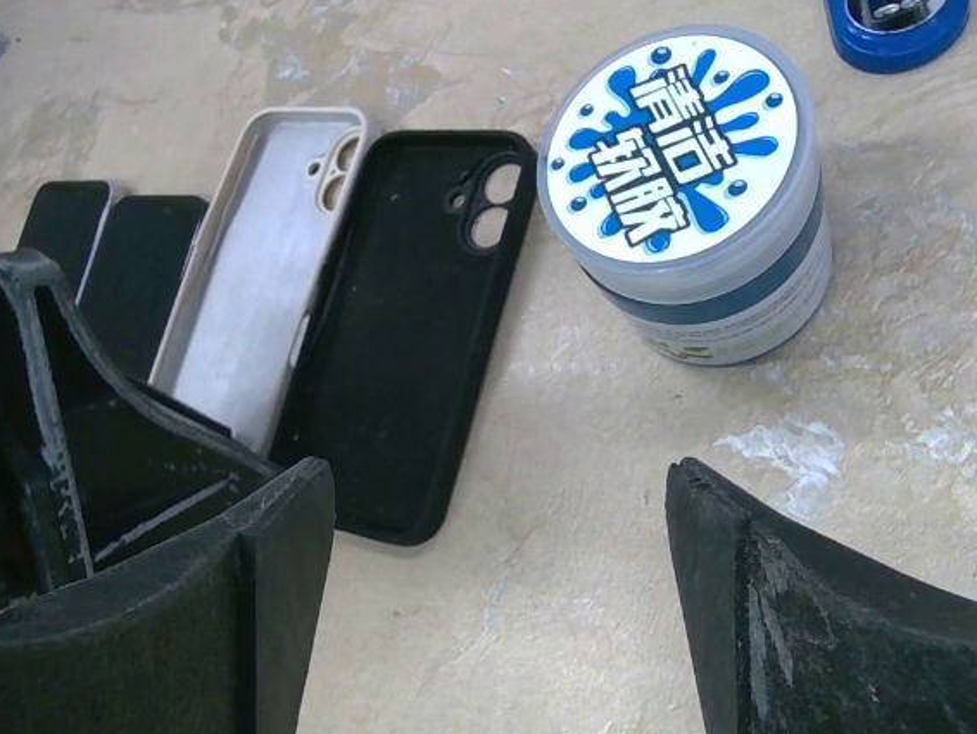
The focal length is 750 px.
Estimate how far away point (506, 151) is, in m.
0.276
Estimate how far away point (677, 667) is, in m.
0.205
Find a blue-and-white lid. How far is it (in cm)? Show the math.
Pixel: (674, 139)
Endpoints: (578, 241), (763, 55)
Apparent size = sqrt((763 - 578)^2 + (241 - 55)^2) = 262 px
True size: about 5.7 cm
Depth = focal length * true size / apparent size = 750 * 5.7 / 262 = 16.3 cm
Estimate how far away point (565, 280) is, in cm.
25.3
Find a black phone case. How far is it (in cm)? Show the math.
Pixel: (415, 289)
Endpoints: (345, 529), (457, 132)
Apparent size = sqrt((457 - 345)^2 + (529 - 132)^2) = 412 px
True size: about 15.4 cm
Depth = focal length * true size / apparent size = 750 * 15.4 / 412 = 28.0 cm
